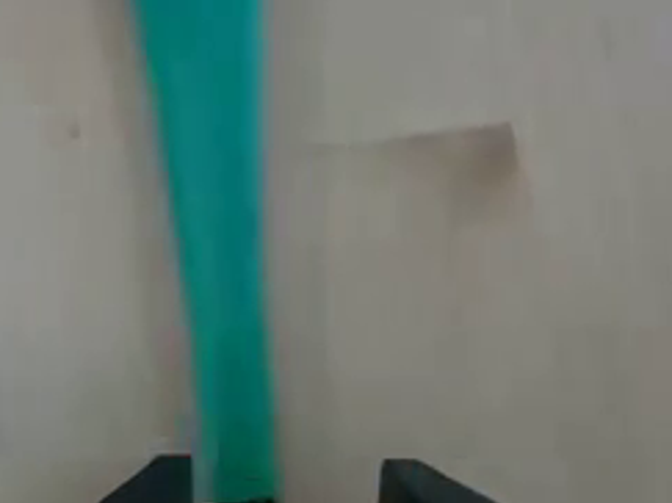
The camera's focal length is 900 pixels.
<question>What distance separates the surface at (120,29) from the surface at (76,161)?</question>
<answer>2.1 cm</answer>
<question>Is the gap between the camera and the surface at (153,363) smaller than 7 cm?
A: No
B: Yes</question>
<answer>A</answer>
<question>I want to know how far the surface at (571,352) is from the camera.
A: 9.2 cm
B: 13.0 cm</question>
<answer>B</answer>
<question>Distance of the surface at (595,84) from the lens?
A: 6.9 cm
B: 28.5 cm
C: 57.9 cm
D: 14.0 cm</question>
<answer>D</answer>
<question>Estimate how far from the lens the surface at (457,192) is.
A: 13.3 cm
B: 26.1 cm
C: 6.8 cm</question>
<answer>A</answer>
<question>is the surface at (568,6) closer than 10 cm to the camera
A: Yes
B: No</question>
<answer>B</answer>
